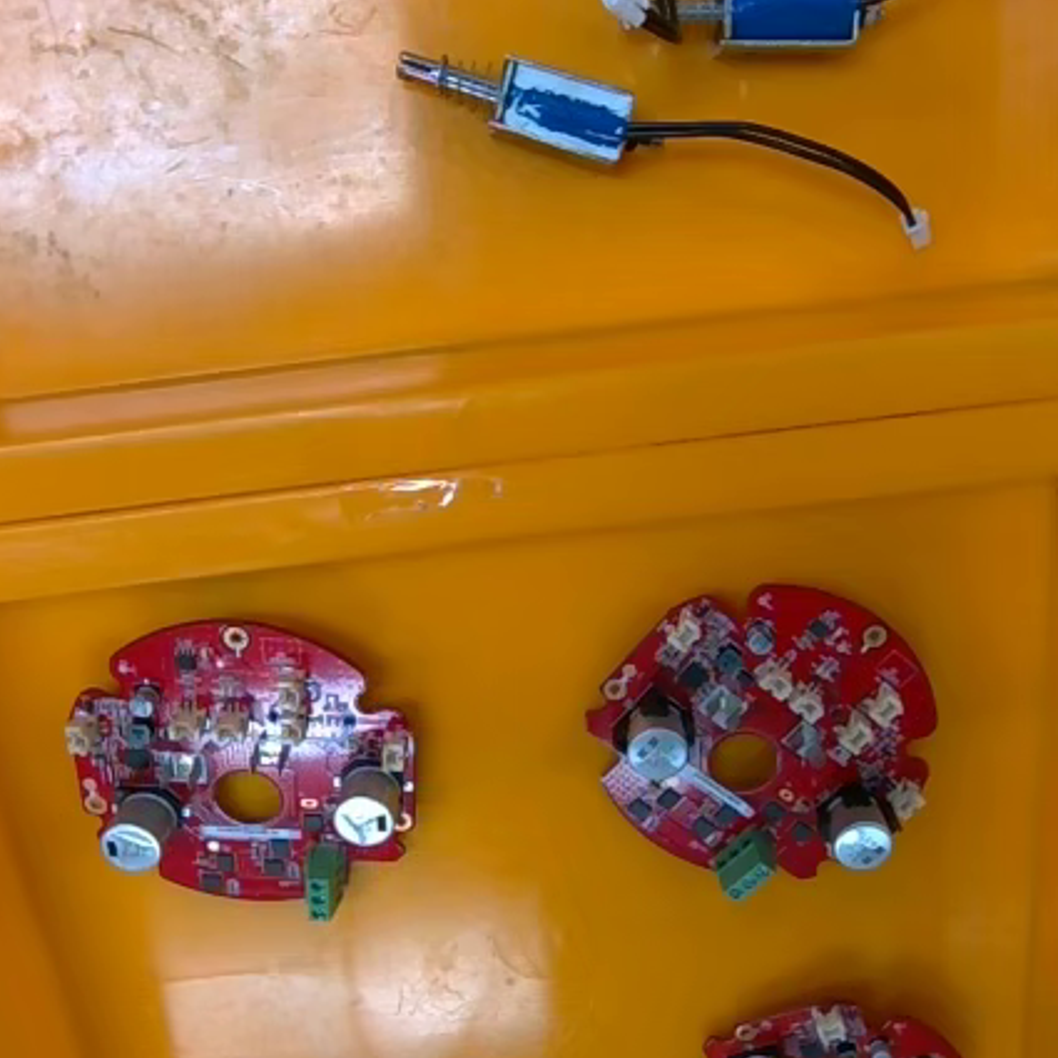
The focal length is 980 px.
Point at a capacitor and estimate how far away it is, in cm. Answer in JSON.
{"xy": [140, 832], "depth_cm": 25.3}
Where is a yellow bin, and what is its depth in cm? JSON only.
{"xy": [222, 294], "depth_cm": 23.5}
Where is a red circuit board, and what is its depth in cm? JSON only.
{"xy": [832, 693], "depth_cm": 26.1}
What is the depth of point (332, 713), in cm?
25.8
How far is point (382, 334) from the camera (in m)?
0.239
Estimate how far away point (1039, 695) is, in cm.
27.6
